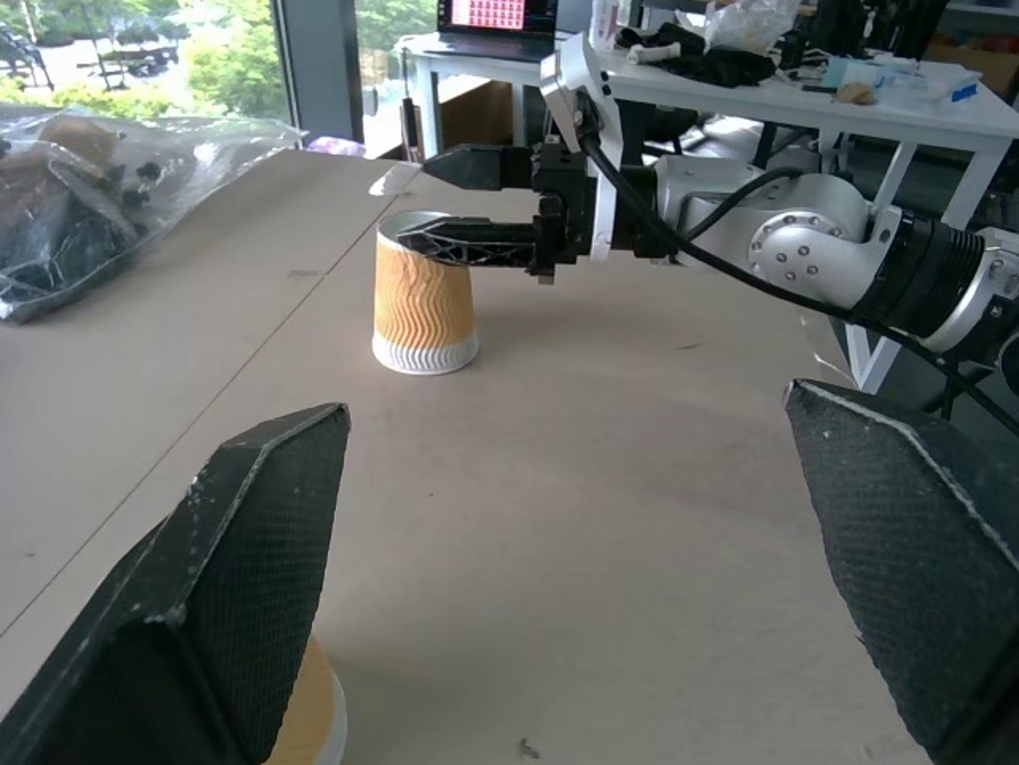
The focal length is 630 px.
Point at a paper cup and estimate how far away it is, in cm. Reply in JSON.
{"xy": [425, 335], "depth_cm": 38.2}
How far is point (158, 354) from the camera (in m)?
0.399
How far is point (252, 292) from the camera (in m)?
0.465
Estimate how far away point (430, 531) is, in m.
0.302
